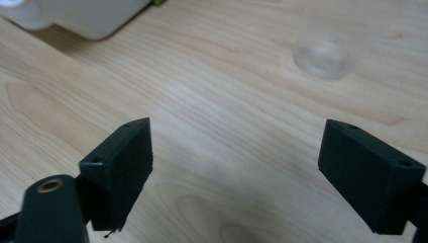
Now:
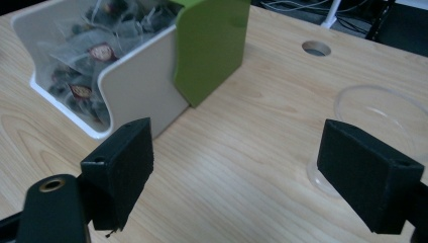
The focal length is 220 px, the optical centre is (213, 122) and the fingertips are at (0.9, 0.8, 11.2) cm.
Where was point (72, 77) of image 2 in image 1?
out of view
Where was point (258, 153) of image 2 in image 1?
[234, 43]
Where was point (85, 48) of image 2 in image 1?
out of view
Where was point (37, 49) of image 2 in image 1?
out of view
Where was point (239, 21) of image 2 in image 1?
out of view
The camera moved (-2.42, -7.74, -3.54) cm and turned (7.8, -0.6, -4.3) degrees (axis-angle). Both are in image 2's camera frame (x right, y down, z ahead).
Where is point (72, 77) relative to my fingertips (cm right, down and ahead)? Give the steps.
Same point in image 1: out of view, so can't triangulate
Depth by eye ≈ 21.5 cm
Right of the camera = (x − centre x) × depth / focal length = (72 − 213) × 21.5 / 220 = -13.8 cm
Down from the camera = (y − centre y) × depth / focal length = (77 − 122) × 21.5 / 220 = -4.4 cm
From the fingertips = (right, down, depth) − fingertips = (-13.8, -4.4, 21.5) − (0.9, 0.8, 11.2) = (-14.7, -5.2, 10.3) cm
Would closing now pinch that exact spot? no
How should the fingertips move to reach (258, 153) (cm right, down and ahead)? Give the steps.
Same point in image 1: (234, 43)
Lens distortion: small
Corrected for the turn = (234, 43) rotated by (-7.8, 0.6, 4.3) degrees = (240, 77)
Shift in y = 77 − 153 = -76 px
Pixels from centre = 77 − 122 = -45 px
Depth = (focal length × move down − pixels from centre × move ahead) / shift = (220 × (-7.74) − (-45) × (-3.54)) / (-76) = (-1702.8 − 159.3) / (-76) = -1862.1 / (-76) = 24.5 cm
Right of the camera = (x − centre x) × depth / focal length = (258 − 213) × 24.5 / 220 = 5.0 cm
Down from the camera = (y − centre y) × depth / focal length = (153 − 122) × 24.5 / 220 = 3.5 cm
From the fingertips = (right, down, depth) − fingertips = (5.0, 3.5, 24.5) − (0.9, 0.8, 11.2) = (4.1, 2.7, 13.3) cm
Would closing now pinch that exact spot? no
